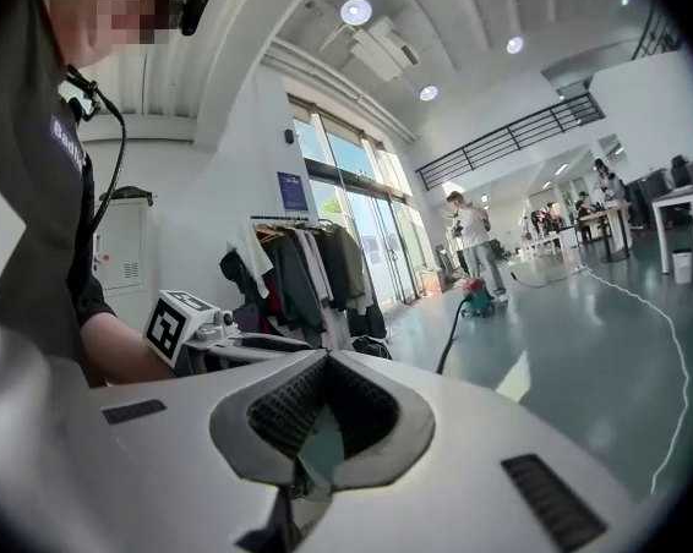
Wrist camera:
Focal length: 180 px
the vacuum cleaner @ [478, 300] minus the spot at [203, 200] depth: 3.2 feet
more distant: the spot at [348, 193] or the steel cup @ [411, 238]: Can't see any steel cup
